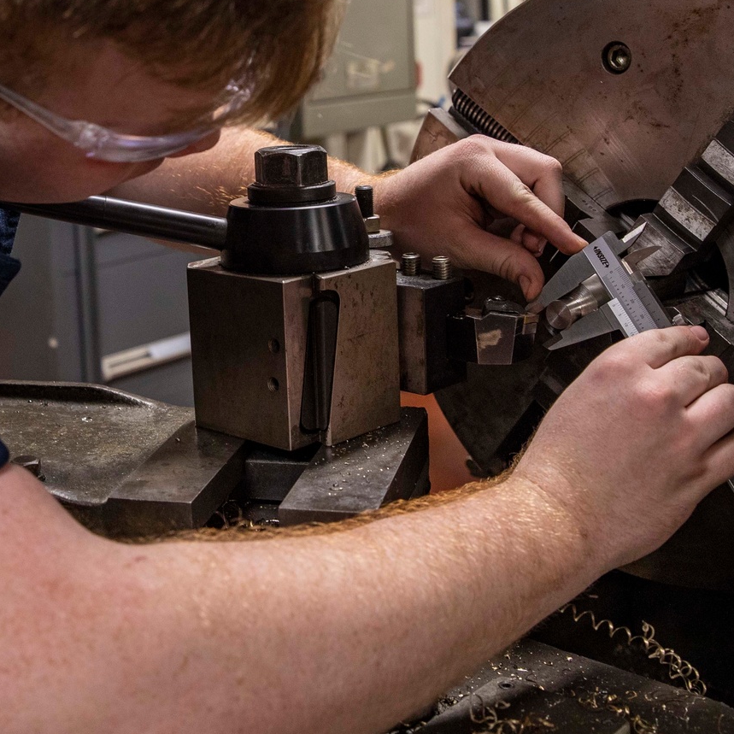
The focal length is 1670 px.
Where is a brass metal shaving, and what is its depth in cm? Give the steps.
Location: (648, 648)
Endpoints: (567, 603), (707, 689)
Span in pixels = √((707 − 567)² + (689 − 603)²) = 164 px
Real span ≈ 9.1 cm
Depth = focal length × real span / span in pixels = 1670 × 9.1 / 164 = 92.7 cm
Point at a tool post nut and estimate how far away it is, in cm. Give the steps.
Location: (291, 166)
Endpoints: (255, 165), (328, 167)
Span in pixels = √((328 − 255)² + (167 − 165)²) = 73 px
Real span ≈ 4.0 cm
Depth = focal length × real span / span in pixels = 1670 × 4.0 / 73 = 91.5 cm
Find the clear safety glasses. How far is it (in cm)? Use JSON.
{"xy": [104, 135], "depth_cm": 81.6}
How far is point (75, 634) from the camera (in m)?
0.700
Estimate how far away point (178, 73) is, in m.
0.801
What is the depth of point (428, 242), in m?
1.098
